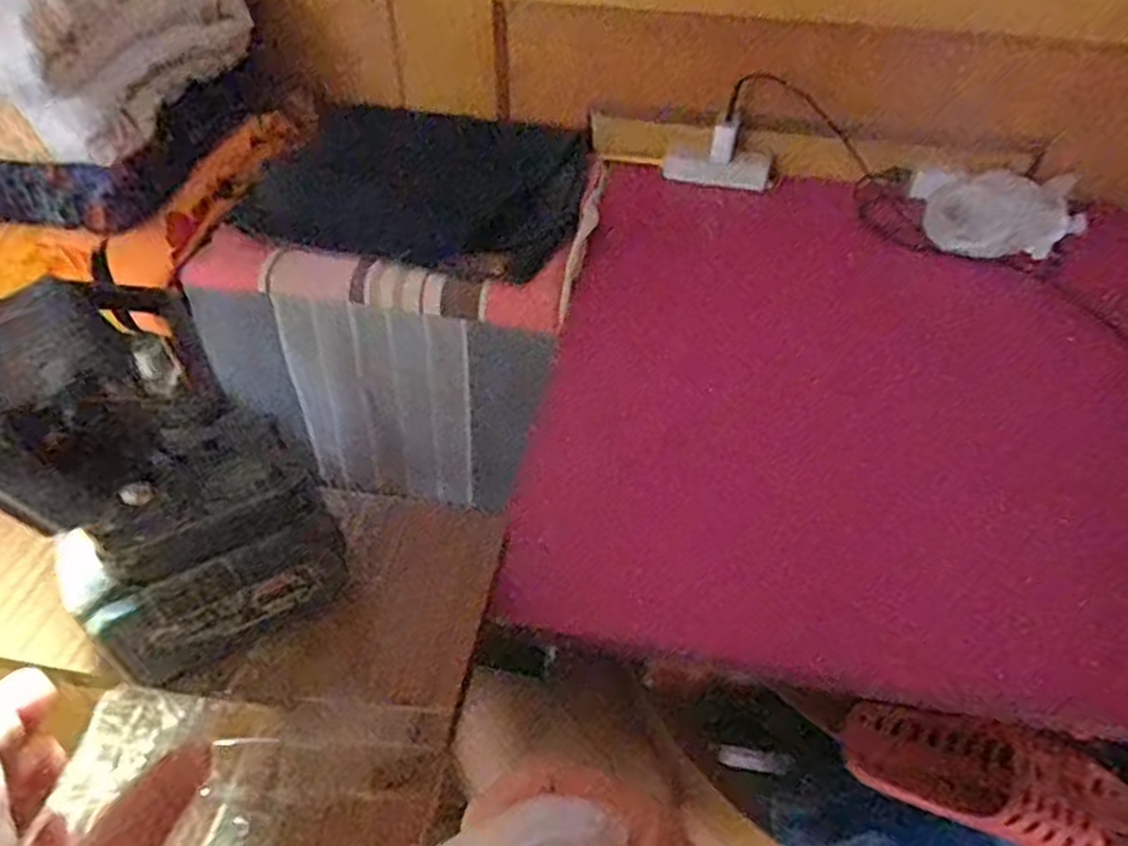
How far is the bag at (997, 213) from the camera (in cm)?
80.5
